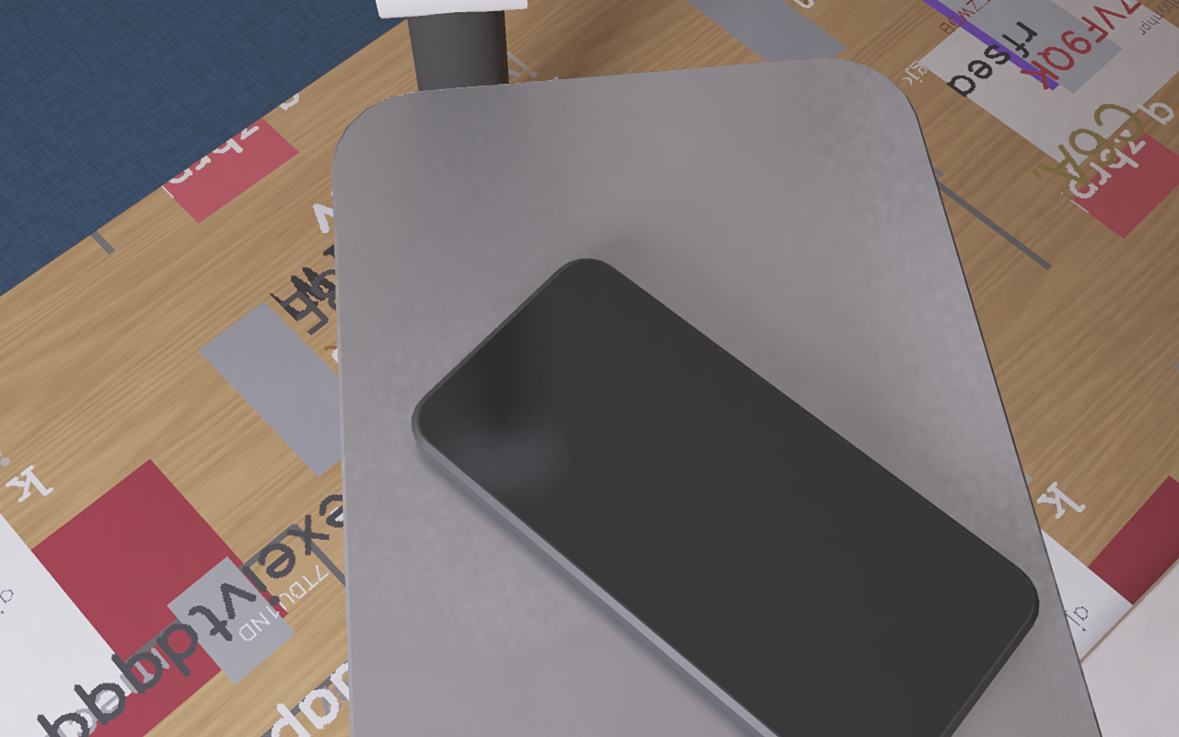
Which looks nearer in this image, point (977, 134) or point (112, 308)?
point (112, 308)

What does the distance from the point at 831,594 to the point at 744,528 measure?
25mm

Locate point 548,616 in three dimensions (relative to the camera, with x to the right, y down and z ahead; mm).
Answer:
(-10, 58, 308)

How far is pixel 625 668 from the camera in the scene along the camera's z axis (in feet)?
0.992

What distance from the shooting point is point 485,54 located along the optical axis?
54.0cm

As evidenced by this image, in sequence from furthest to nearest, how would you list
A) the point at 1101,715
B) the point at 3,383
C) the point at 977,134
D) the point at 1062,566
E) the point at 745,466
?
1. the point at 977,134
2. the point at 3,383
3. the point at 1062,566
4. the point at 1101,715
5. the point at 745,466

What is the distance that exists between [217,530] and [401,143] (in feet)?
0.900

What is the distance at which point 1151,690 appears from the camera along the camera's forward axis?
0.521 meters

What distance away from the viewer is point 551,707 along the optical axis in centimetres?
29.8

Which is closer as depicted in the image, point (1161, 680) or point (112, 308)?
point (1161, 680)

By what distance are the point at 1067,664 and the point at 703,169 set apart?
159mm

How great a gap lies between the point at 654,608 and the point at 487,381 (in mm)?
70

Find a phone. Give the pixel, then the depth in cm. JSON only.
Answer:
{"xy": [723, 518], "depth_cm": 31.1}

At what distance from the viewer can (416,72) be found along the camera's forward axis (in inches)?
22.09

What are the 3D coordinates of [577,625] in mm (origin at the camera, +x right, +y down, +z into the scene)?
(-3, 59, 307)

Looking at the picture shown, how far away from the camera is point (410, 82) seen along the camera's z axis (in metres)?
0.706

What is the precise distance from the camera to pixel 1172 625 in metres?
0.533

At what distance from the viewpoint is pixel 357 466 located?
32.6cm
